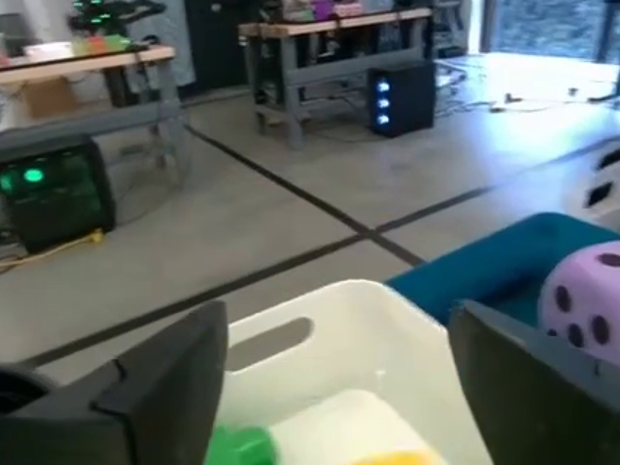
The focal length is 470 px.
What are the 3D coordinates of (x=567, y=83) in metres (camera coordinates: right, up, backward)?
(2.477, 1.437, -4.548)

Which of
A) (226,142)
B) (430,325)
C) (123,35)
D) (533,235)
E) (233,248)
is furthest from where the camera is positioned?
(226,142)

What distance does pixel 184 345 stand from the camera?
79 mm

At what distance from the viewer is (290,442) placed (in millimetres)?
266

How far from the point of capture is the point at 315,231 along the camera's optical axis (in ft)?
7.942

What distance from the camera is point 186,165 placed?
3251mm

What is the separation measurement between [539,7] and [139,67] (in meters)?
4.260

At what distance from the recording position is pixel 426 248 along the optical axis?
2192mm

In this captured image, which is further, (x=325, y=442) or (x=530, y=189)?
(x=530, y=189)

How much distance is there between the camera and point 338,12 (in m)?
3.437

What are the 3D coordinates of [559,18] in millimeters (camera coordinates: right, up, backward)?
(2535, 2175, -4794)

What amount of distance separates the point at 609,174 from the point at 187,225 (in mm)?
2362

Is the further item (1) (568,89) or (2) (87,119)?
(1) (568,89)

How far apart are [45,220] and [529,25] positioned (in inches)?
198.80

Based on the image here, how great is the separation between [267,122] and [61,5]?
2377 mm

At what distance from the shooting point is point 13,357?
5.615ft

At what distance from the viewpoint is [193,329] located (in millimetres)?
87

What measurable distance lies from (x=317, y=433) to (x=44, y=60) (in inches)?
106.70

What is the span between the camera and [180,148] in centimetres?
305.2

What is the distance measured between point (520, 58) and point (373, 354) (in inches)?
233.97

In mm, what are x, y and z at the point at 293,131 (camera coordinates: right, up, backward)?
(-128, 769, -3587)

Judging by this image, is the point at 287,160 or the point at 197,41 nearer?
the point at 287,160

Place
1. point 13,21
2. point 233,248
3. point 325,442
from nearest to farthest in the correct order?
point 325,442
point 233,248
point 13,21
